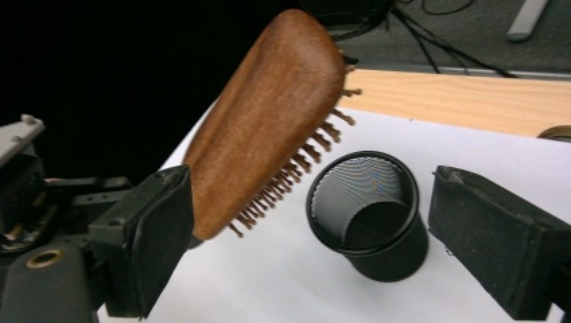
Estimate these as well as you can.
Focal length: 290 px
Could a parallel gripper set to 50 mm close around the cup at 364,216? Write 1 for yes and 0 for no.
0

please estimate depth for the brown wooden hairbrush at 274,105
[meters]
Its depth is about 0.127 m.

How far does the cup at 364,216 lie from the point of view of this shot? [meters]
The depth is 0.318 m.

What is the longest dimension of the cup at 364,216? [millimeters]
123 mm end to end.

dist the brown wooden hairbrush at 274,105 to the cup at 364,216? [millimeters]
About 228 mm apart.

